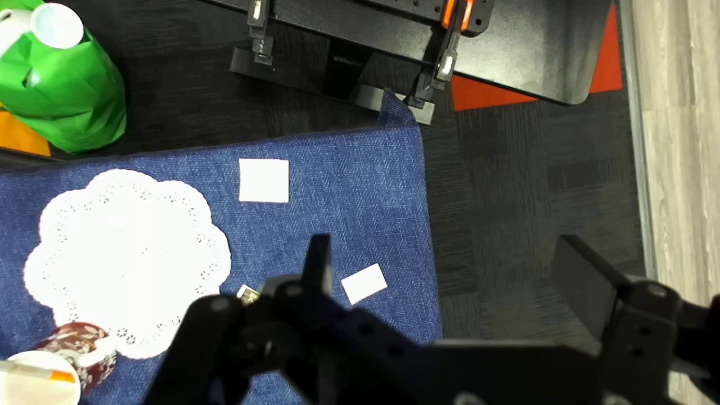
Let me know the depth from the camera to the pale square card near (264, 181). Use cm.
Its depth is about 55.7cm.
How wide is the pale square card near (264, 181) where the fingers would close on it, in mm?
65mm
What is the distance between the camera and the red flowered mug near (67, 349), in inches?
I'd estimate 18.8in.
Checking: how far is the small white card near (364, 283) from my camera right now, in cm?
About 58.8cm from the camera.
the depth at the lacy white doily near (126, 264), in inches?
21.2in.
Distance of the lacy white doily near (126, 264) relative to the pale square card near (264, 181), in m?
Roughly 0.207m.
